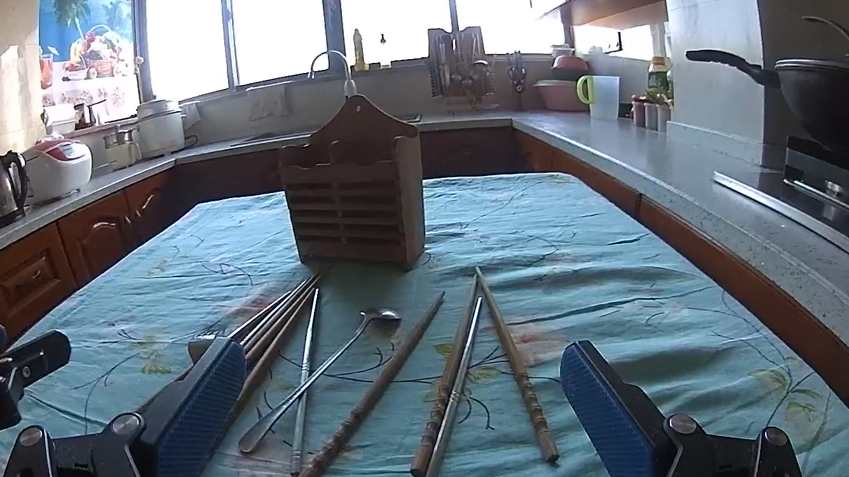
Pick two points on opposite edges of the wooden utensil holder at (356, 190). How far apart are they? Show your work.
True size ~ 15.5 cm
Edge pixels: (282, 184), (422, 178)
Apparent size = sqrt((422 - 282)**2 + (184 - 178)**2) = 140 px
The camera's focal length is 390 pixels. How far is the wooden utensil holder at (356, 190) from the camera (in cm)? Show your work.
Depth = focal length * true size / apparent size = 390 * 15.5 / 140 = 43.2 cm
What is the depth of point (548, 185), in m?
0.651
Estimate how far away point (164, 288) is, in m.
0.404
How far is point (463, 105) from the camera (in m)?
1.725
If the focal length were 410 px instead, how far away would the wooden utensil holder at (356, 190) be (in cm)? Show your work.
Depth = focal length * true size / apparent size = 410 * 15.5 / 140 = 45.4 cm
